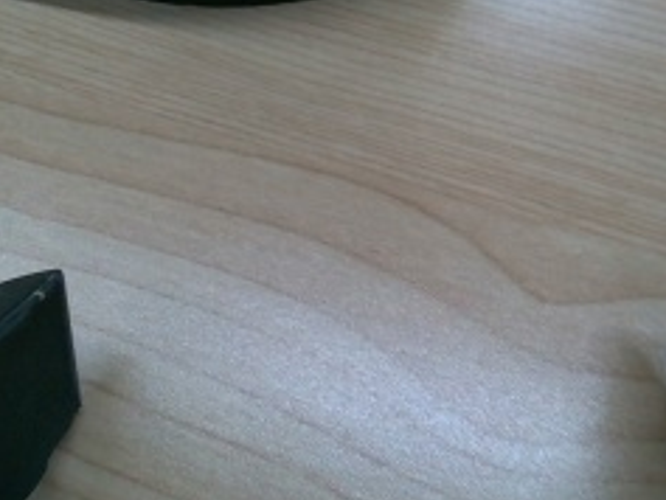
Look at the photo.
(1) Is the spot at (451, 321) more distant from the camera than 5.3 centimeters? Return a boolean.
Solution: true
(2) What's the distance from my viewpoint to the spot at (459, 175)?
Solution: 11.7 centimeters
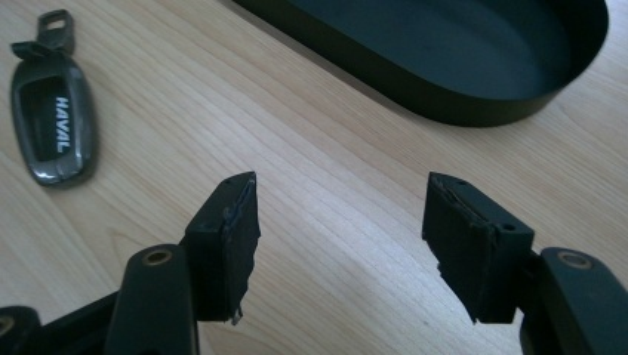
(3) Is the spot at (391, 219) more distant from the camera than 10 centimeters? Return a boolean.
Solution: true
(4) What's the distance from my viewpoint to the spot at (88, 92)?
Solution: 19.3 centimeters
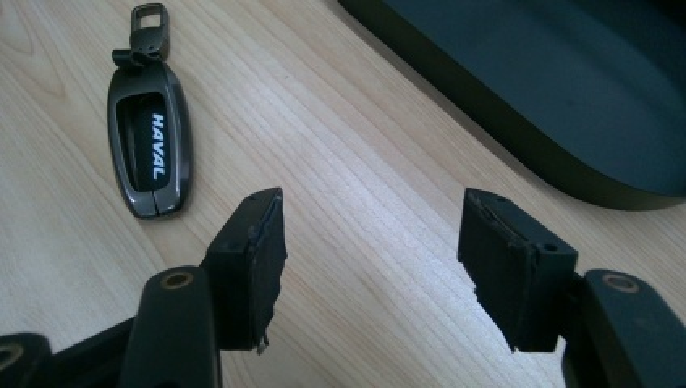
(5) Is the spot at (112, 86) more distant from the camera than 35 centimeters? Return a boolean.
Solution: false
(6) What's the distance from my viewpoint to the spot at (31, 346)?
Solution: 5.2 centimeters
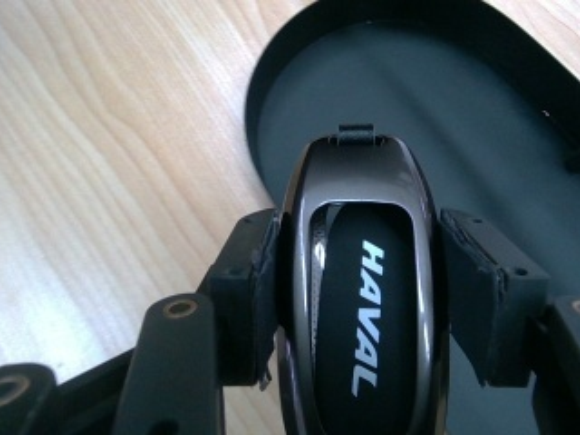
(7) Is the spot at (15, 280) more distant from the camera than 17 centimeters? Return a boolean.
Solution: true
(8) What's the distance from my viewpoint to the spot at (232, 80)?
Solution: 23.3 centimeters
